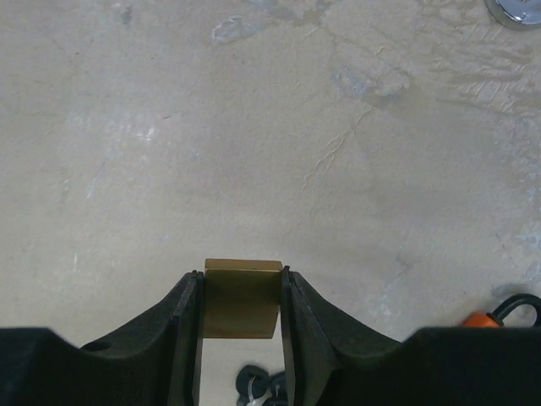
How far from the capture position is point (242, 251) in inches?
9.44

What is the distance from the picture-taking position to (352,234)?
238 millimetres

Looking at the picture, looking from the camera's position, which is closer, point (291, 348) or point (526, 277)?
point (291, 348)

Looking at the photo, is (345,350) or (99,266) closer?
(345,350)

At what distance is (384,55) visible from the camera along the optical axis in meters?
0.220

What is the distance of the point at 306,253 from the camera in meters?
0.240

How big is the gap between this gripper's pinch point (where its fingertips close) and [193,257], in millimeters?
102

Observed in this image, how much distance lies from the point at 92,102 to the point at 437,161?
217 mm

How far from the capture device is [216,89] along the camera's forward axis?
0.729 ft

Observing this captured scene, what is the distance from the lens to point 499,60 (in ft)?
0.724

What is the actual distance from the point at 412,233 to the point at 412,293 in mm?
41

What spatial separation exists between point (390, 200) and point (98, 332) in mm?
218

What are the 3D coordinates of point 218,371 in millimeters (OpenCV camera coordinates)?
(-37, 119, 255)

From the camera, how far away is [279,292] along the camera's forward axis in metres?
0.144

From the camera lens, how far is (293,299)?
11.4 centimetres

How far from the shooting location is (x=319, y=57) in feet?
0.721

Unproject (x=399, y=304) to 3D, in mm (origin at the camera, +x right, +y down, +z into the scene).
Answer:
(85, 67, 246)

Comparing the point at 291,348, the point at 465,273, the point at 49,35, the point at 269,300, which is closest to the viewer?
the point at 291,348

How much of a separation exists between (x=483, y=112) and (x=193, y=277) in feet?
0.652

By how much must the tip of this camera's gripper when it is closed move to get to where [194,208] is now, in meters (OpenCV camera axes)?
(-0.038, -0.025, 0.087)

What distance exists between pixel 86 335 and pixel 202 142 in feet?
0.523

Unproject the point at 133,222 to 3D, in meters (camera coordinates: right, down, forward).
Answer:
(-0.090, 0.012, 0.236)

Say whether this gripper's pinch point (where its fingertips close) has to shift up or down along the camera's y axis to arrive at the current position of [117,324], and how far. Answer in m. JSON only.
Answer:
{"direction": "down", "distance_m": 0.057}

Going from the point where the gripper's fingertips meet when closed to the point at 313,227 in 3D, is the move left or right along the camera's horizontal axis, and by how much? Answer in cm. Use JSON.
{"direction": "right", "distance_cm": 3.8}

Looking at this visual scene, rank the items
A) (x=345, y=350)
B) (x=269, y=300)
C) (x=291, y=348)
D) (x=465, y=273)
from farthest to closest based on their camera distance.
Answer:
(x=465, y=273) > (x=269, y=300) > (x=291, y=348) > (x=345, y=350)

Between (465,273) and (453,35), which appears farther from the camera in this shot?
(465,273)

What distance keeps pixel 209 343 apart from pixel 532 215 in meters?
0.225
